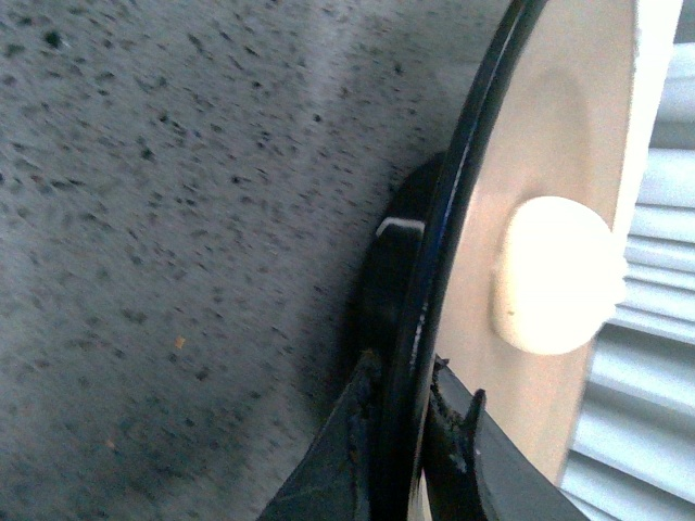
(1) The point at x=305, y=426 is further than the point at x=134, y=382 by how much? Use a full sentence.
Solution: The point at x=305, y=426 is farther from the camera than the point at x=134, y=382 by 5 cm.
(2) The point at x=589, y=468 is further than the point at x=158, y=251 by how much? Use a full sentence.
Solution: The point at x=589, y=468 is farther from the camera than the point at x=158, y=251 by 50 cm.
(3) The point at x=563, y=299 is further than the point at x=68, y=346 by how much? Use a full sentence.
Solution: The point at x=563, y=299 is farther from the camera than the point at x=68, y=346 by 6 cm.
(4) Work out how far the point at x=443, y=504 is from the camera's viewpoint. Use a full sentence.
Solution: In camera coordinates, the point at x=443, y=504 has a depth of 8 cm.
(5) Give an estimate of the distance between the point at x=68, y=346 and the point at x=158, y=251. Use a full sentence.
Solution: The actual distance between the point at x=68, y=346 and the point at x=158, y=251 is close to 2 cm.
